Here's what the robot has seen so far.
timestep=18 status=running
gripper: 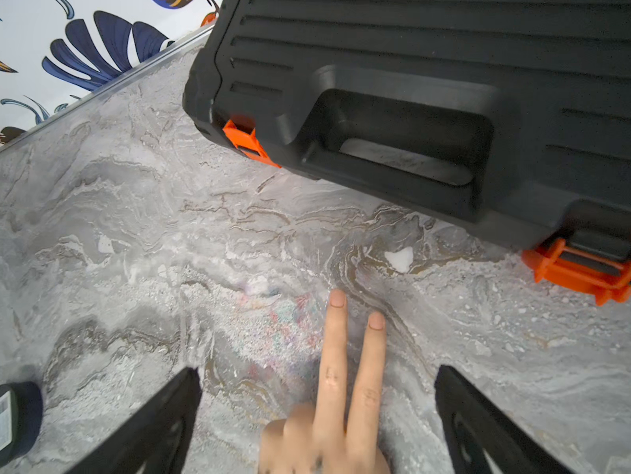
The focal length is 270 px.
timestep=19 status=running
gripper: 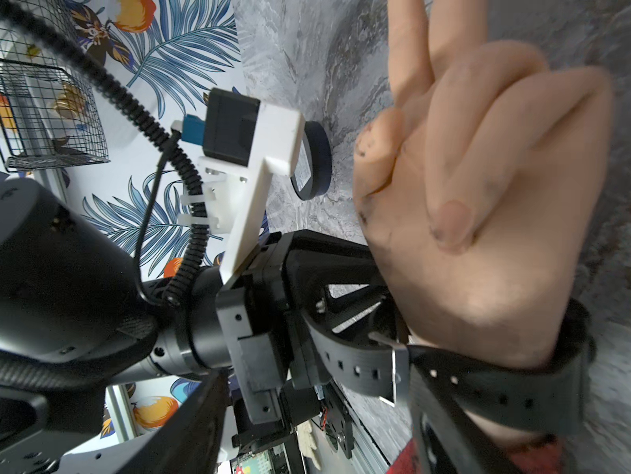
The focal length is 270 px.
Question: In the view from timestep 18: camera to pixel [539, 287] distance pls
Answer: 6.9 inches or so.

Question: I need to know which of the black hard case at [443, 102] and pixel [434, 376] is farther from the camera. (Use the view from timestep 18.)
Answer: Pixel [434, 376] is further away.

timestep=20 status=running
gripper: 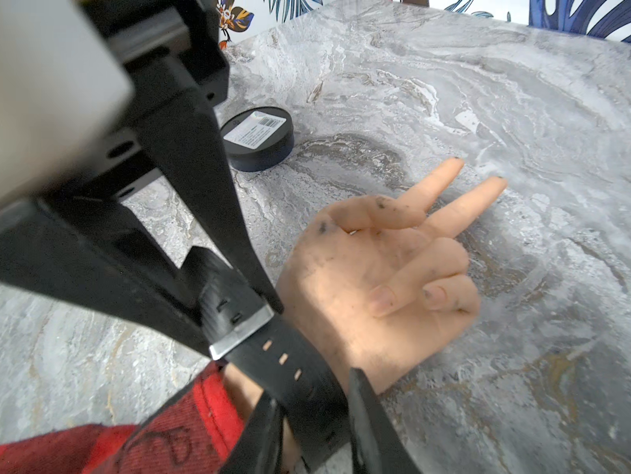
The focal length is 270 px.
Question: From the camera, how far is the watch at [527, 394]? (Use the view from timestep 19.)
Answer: Looks like 3.1 inches.

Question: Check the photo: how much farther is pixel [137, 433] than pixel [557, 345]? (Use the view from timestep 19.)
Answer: Something like 20.5 inches.

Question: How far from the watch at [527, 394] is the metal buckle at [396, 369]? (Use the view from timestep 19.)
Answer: I'd say 1.5 inches.

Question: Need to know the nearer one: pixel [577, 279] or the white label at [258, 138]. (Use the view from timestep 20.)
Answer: Pixel [577, 279], by the look of it.

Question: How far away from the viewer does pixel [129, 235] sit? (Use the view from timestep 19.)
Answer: Looks like 22.1 inches.

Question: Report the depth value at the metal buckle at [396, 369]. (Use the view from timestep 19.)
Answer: Its depth is about 3.8 inches.

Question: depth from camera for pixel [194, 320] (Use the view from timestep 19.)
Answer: Roughly 6.1 inches from the viewpoint.

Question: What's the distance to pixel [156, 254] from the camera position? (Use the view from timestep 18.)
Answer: Its depth is about 11.7 inches.

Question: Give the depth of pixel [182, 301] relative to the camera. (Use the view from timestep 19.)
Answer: I'd say 6.2 inches.

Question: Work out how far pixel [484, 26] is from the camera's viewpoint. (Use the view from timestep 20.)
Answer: The camera is 14.6 inches from pixel [484, 26].

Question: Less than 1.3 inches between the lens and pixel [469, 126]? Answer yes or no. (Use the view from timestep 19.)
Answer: no

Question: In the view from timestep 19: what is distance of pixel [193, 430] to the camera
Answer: Roughly 2.8 inches from the viewpoint.

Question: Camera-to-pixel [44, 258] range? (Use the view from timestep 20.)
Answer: 2.5 inches, roughly.

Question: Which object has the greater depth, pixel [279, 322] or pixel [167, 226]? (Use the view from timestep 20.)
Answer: Pixel [167, 226] is more distant.

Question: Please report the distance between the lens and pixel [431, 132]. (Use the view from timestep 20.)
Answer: About 10.2 inches.

